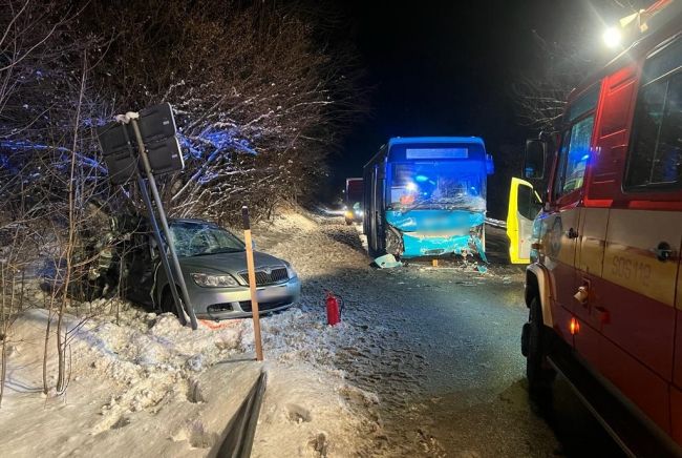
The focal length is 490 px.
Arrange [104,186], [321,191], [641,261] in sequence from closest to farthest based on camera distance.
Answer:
[641,261]
[104,186]
[321,191]

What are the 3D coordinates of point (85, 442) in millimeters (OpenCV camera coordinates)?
(-2001, 1672, 3836)

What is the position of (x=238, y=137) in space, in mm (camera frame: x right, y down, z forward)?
(-3066, -2752, 14680)

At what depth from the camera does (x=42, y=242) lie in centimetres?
553

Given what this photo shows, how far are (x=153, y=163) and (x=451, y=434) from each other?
14.7 ft

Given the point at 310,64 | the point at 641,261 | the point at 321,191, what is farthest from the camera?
the point at 321,191

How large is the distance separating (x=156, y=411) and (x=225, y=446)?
1.05 m

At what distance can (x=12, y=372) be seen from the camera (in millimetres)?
5047

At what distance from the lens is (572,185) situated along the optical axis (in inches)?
169

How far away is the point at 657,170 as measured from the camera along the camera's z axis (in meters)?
2.72

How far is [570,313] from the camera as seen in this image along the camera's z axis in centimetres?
393

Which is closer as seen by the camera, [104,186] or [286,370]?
[286,370]

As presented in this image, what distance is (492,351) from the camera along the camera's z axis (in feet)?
20.4

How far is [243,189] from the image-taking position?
15727mm

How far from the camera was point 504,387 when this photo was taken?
509cm

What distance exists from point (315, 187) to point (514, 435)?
40.4m

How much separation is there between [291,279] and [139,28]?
8.64 meters

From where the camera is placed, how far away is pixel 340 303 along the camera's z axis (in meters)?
8.26

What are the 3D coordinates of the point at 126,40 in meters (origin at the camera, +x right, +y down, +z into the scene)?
(-5.46, -4.80, 12.47)

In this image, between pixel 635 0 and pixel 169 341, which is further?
pixel 635 0

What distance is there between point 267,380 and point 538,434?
2.39 m

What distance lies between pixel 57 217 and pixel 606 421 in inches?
239

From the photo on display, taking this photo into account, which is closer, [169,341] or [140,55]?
[169,341]
